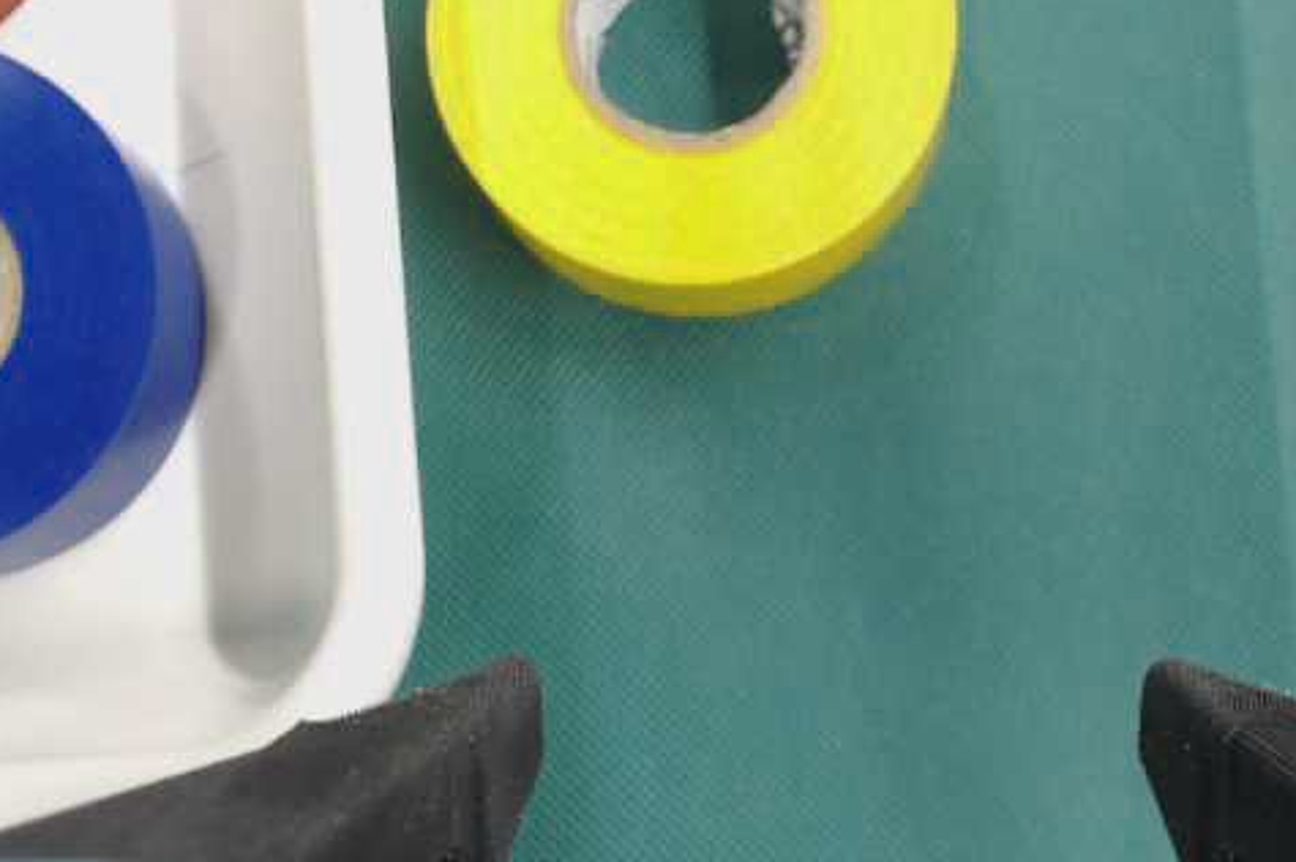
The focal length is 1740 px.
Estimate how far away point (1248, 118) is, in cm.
25.6
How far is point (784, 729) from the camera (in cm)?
25.0
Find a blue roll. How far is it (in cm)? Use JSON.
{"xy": [42, 304], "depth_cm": 23.1}
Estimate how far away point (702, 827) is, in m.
0.249
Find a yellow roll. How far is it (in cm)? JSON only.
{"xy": [686, 151], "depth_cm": 23.8}
